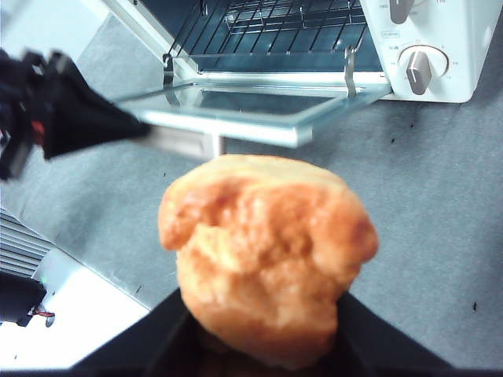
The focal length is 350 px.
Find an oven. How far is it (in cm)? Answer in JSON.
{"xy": [448, 32], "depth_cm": 24.5}
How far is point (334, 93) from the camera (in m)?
0.375
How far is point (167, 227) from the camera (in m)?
0.079
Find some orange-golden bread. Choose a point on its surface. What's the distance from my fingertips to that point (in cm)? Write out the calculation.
Where the fingertips would meet: at (260, 272), depth: about 12.3 cm
Orange-golden bread: at (267, 251), depth: about 7.3 cm
Forward = object depth - fingertip depth = 7.3 - 12.3 = -5.0 cm
Right of the fingertips: about 0.1 cm
Down from the fingertips: about -1.6 cm
Total distance = sqrt(forward^2 + right^2 + down^2) = sqrt((-5.0)^2 + 0.1^2 + (-1.6)^2) = 5.3 cm
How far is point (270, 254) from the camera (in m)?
0.073
